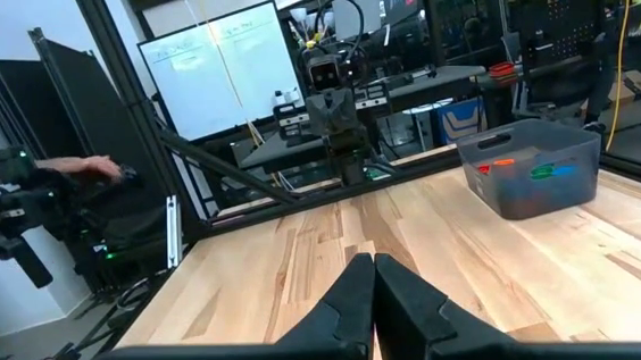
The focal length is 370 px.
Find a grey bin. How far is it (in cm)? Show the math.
Pixel: (530, 170)
Opposite edges: (467, 184), (601, 149)
Size in pixels = sqrt((601 - 467)**2 + (184 - 149)**2) = 138 px
Actual size ~ 18.7 cm
Distance = focal length * actual size / size in pixels = 370 * 18.7 / 138 = 50.1 cm
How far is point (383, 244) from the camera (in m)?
0.534
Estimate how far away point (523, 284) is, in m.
0.369
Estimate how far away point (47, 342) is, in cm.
234.7
